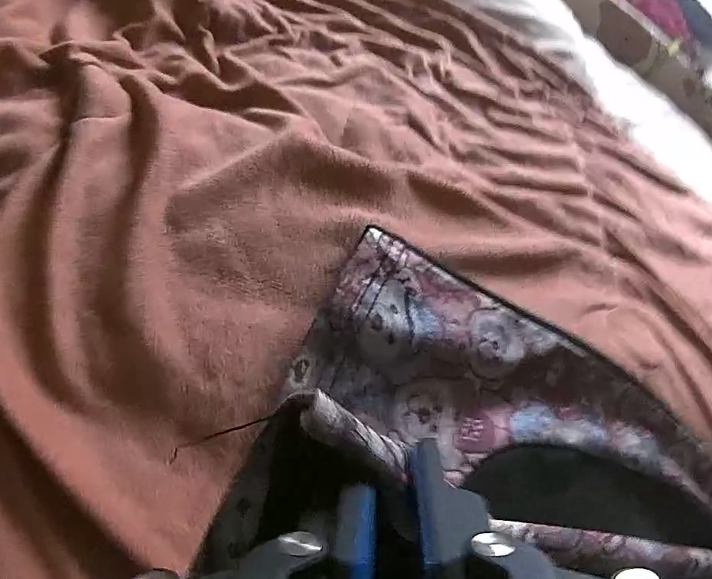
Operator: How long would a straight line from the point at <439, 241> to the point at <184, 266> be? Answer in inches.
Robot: Approximately 5.5 in.
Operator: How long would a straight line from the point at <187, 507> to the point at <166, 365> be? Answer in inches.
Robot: Approximately 2.2 in.
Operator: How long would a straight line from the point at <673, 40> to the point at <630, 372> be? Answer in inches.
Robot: Approximately 54.2 in.
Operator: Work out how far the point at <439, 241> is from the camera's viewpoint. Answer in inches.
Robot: Its depth is about 10.4 in.
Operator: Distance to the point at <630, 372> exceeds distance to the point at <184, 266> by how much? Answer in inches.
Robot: That's about 2.5 in.
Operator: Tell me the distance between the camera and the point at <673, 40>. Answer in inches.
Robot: The point at <673, 40> sits about 41.1 in away.
